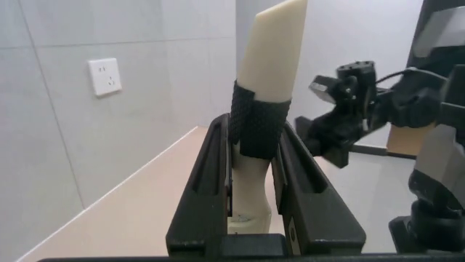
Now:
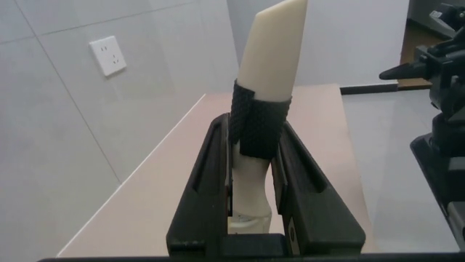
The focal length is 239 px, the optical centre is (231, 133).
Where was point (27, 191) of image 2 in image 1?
out of view
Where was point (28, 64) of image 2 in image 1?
[16, 73]
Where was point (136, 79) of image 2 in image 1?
[128, 103]
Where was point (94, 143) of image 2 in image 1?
[66, 162]
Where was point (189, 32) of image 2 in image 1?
[193, 66]
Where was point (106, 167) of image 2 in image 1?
[72, 189]
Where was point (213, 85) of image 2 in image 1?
[207, 119]
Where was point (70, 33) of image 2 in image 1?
[71, 49]
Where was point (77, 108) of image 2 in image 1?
[57, 124]
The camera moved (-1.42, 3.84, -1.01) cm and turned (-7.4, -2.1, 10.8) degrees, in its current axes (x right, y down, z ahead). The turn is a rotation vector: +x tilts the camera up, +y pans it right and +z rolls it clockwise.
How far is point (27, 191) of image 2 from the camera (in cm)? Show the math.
Same point in image 1: out of view, so can't triangulate
Depth ≈ 43.7 cm
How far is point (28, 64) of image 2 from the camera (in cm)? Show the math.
Same point in image 1: (16, 73)
Lens distortion: small
Corrected for the turn = (16, 73) rotated by (7.4, 2.1, -10.8) degrees = (15, 83)
Disparity in y = 83 − 64 = 19 px
Pixels from centre = 83 − 133 = -50 px
Depth = (focal length × move down − pixels from centre × move ahead) ÷ disparity = (239 × 3.84 − (-50) × (-1.01)) ÷ 19 = (917.76 − 50.5) ÷ 19 = 867.26 ÷ 19 = 45.6 cm
